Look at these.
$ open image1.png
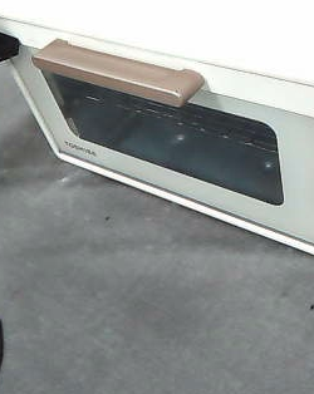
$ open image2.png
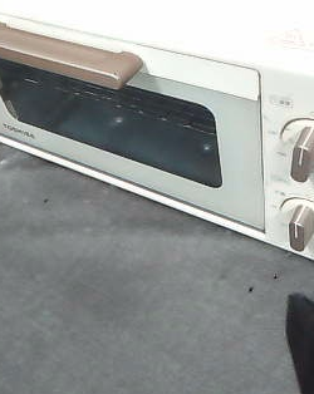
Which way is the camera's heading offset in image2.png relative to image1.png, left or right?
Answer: right
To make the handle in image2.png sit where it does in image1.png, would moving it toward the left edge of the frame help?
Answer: no
